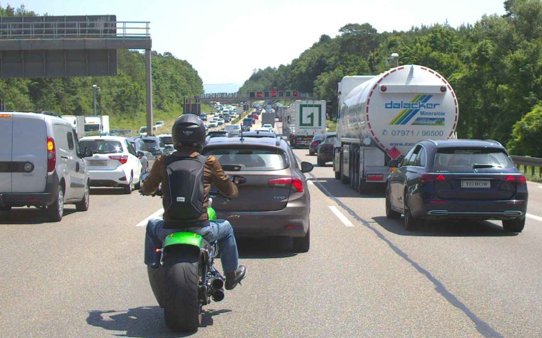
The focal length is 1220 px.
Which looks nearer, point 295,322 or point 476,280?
point 295,322

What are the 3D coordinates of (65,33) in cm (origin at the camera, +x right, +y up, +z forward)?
(-1341, 881, 7966)

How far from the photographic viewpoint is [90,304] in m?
10.9

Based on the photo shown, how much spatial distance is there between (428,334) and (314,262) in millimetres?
5405

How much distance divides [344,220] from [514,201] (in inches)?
170

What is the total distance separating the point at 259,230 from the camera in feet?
48.2

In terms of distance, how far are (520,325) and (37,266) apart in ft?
20.5

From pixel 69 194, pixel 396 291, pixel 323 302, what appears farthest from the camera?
pixel 69 194

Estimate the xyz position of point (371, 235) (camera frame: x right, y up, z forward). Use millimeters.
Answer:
(1532, -1009, 18538)

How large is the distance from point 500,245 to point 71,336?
9349 millimetres

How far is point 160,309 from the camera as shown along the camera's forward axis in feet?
29.2

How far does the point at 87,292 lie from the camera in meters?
11.7

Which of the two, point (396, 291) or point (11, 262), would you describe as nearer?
point (396, 291)

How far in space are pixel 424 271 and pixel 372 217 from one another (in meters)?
8.99

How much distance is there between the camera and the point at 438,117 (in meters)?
30.6

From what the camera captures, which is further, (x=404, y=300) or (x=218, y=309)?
(x=404, y=300)

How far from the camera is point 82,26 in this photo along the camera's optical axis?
261ft

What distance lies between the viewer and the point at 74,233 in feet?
60.8

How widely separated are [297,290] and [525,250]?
218 inches

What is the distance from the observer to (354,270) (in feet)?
45.0

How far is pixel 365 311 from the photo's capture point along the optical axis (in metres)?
10.5

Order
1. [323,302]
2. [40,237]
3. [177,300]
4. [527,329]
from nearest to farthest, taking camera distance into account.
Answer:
[177,300] → [527,329] → [323,302] → [40,237]

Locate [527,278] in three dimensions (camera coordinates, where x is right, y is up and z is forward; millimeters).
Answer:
(2764, -1174, 13147)
